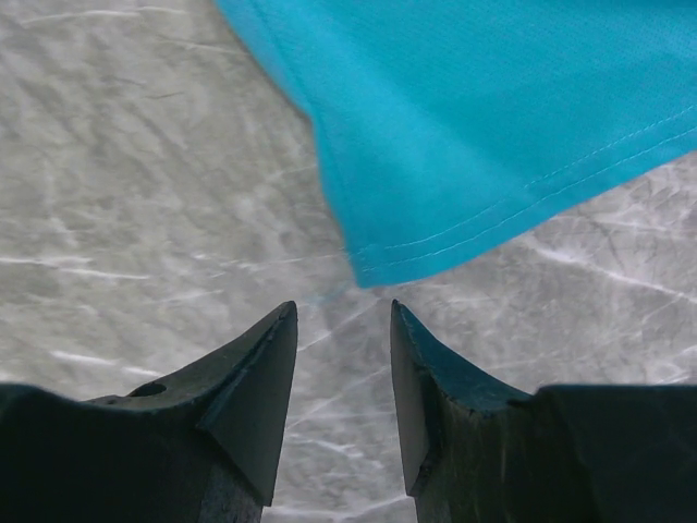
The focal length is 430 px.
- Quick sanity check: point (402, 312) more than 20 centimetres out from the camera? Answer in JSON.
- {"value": false}
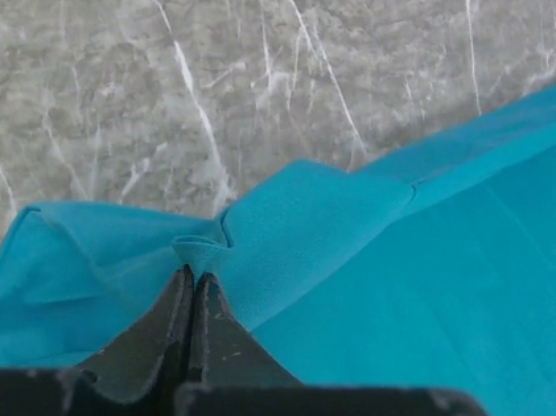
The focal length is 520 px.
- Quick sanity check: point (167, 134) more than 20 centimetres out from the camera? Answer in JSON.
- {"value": true}
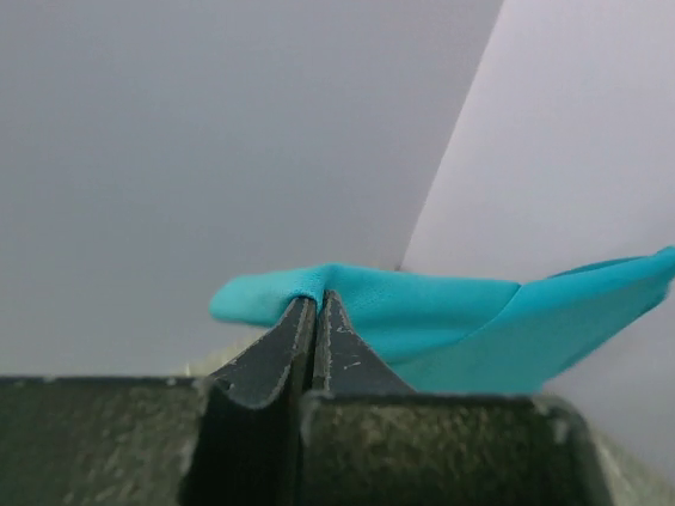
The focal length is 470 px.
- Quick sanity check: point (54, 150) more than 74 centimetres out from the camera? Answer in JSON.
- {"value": false}
